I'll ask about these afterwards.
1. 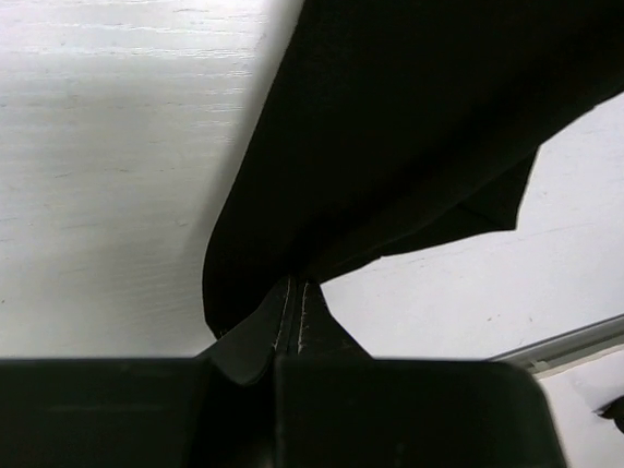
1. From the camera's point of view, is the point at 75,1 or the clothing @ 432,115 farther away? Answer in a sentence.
That's the clothing @ 432,115.
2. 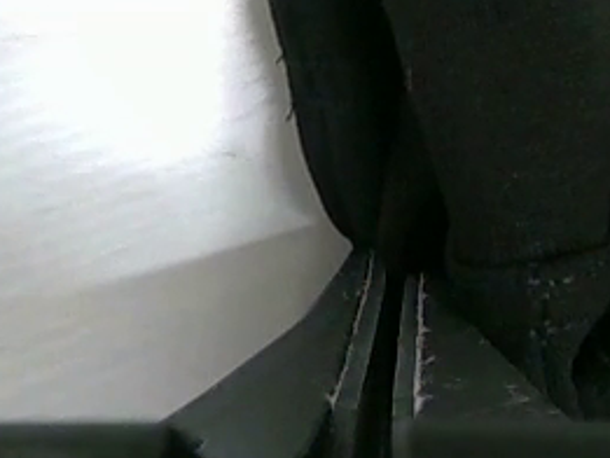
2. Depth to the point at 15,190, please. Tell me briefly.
Looks like 140mm.
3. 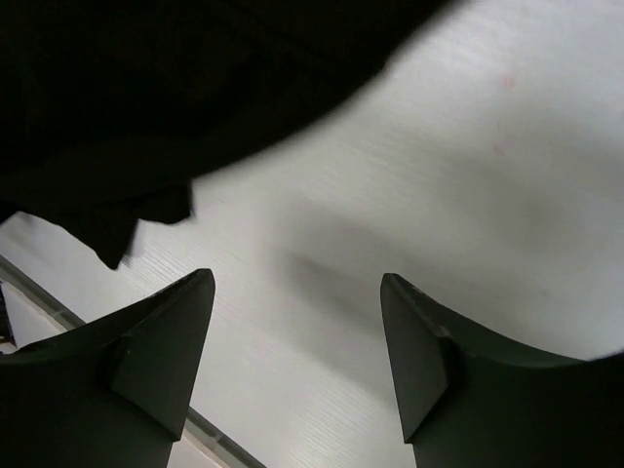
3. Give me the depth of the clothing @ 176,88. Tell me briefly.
Depth: 174mm.
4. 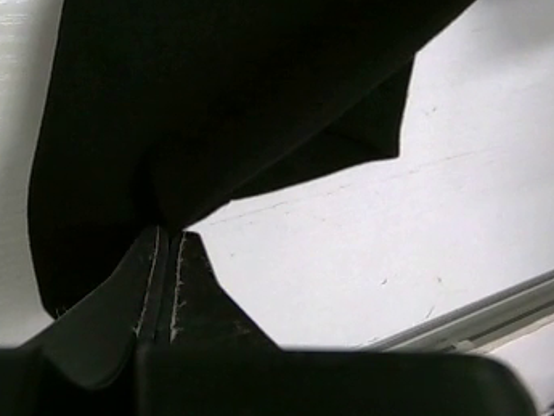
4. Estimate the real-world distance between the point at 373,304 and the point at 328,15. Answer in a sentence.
It's about 148mm.
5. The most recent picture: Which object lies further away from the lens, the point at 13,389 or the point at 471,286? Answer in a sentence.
That would be the point at 471,286.
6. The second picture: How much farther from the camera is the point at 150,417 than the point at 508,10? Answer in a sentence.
Depth difference is 46mm.
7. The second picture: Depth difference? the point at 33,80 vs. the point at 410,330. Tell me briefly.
By about 28mm.
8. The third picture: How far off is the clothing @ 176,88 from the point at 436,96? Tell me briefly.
About 116mm, straight-line.
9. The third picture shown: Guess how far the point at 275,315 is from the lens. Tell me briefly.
Estimated at 220mm.
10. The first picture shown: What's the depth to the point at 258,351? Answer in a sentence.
The point at 258,351 sits about 82mm away.
